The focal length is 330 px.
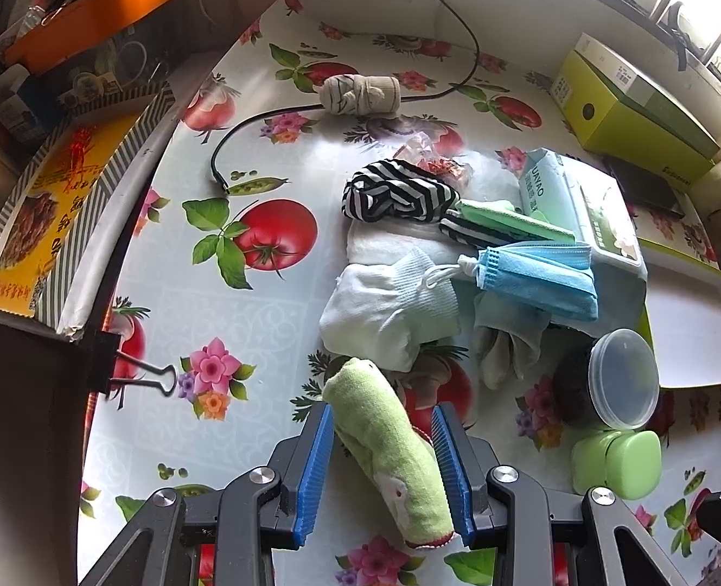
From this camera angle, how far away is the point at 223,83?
295 mm

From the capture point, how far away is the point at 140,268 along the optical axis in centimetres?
23.9

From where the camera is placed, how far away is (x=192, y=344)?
22.1 centimetres

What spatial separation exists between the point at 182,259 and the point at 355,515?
231 millimetres

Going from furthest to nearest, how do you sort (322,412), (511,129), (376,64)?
(376,64), (511,129), (322,412)

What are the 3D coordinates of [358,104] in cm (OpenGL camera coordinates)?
(-0.5, 19.0, -29.7)

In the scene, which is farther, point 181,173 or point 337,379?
point 181,173

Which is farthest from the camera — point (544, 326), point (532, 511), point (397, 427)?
point (544, 326)

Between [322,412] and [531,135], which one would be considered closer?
[322,412]

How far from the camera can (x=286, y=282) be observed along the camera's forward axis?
24.2 cm

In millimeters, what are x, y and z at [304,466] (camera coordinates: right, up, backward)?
(-16, -46, -80)

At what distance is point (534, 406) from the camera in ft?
0.701

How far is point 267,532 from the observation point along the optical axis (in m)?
0.059

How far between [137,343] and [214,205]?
0.434ft

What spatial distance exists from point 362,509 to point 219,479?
3.89 inches

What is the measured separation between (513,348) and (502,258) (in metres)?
0.059

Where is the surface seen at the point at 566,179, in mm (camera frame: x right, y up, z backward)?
(167, 99, -228)

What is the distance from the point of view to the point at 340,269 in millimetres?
248

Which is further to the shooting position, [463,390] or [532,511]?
[463,390]

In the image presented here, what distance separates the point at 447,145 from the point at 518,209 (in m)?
0.097

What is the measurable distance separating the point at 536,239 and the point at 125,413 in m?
0.321

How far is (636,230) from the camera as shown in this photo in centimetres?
29.7

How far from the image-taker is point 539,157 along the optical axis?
0.836 feet
